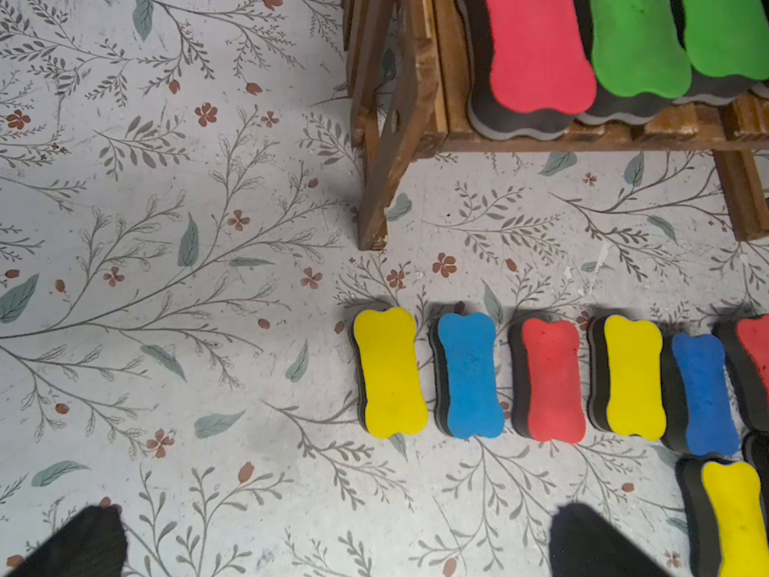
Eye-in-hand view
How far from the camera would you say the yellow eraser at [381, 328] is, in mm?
280 millimeters, roughly.
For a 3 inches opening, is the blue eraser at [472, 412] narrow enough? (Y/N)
Y
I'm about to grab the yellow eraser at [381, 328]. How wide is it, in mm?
The yellow eraser at [381, 328]: about 34 millimeters.
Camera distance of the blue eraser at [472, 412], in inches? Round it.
Roughly 11 inches from the viewpoint.
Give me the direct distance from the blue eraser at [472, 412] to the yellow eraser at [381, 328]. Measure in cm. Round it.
I get 7 centimeters.
